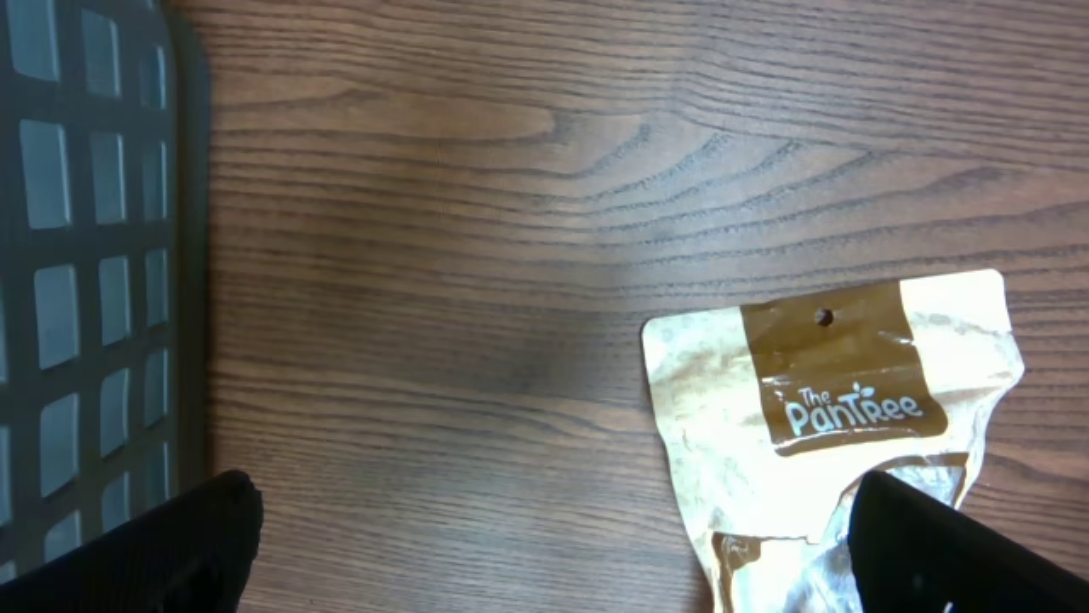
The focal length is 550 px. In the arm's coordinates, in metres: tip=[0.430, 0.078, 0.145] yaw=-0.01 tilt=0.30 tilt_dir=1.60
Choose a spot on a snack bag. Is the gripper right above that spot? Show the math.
Snack bag: pixel (826, 385)
Going straight down, the gripper lands at: (546, 329)
Offset right in the image ≈ 0.120 m
Offset up in the image ≈ -0.021 m
Image right, in the arm's axes = (cos(yaw), sin(yaw)) = (cos(-0.01), sin(-0.01)) = (1.000, -0.010)
Image up, in the arm's axes = (-sin(yaw), cos(yaw)) = (0.010, 1.000)
Move = offset right × image right + offset up × image up = 0.120 × (1.000, -0.010) + (-0.021) × (0.010, 1.000) = (0.120, -0.022) m
New position = tip + move = (0.430, 0.078) + (0.120, -0.022) = (0.550, 0.056) m
Length of the move = √(0.120² + (-0.022)²) = 0.122 m
Lined up (within 0.02 m)? 0.122 ≥ 0.02, so no
